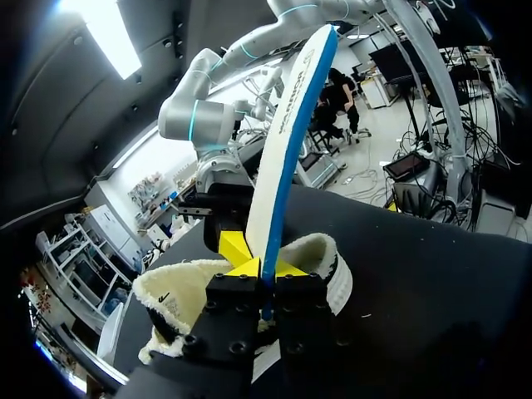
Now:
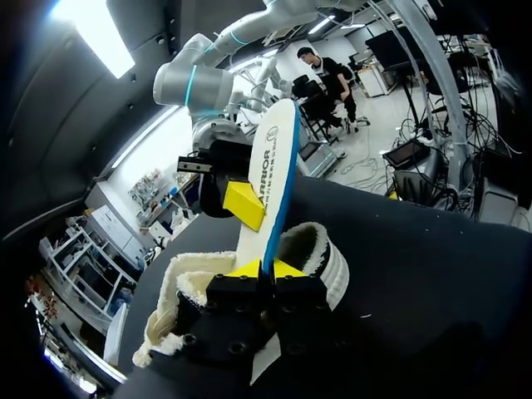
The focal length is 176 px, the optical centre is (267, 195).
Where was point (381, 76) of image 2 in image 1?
[383, 88]
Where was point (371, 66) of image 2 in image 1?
[373, 77]
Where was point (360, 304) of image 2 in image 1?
[362, 308]
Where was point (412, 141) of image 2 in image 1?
[412, 154]
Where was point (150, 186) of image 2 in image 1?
[151, 189]
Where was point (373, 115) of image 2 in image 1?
[374, 127]
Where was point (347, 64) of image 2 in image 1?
[350, 75]
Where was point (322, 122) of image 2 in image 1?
[323, 133]
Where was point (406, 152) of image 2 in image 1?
[406, 165]
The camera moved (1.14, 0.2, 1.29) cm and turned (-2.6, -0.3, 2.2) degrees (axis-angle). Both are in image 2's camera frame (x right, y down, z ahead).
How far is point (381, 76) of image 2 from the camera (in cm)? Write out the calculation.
In image 1: (383, 88)
Lens distortion: too large to triangulate
Depth ≈ 242.6 cm
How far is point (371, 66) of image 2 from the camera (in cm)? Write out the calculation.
In image 1: (373, 77)
Lens distortion: too large to triangulate
Depth ≈ 235.6 cm
